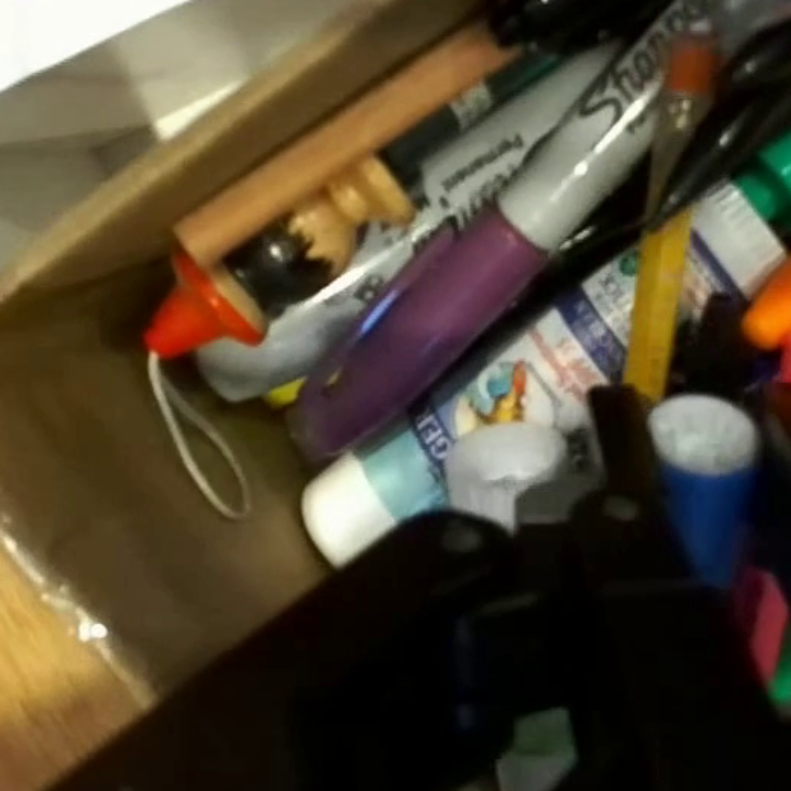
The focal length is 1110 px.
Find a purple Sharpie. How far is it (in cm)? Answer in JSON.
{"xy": [428, 334], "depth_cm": 17.3}
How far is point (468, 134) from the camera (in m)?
0.172
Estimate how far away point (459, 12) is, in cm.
14.8
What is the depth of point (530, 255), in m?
0.169
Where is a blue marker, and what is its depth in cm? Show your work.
Position in the image: (709, 510)
Edge pixels: (695, 393), (737, 578)
Span in the image = sqrt((737 - 695)^2 + (578 - 393)^2) = 190 px
True span ≈ 2.7 cm
Distance from the camera = focal length * true span / span in the image = 1110 * 2.7 / 190 = 15.8 cm
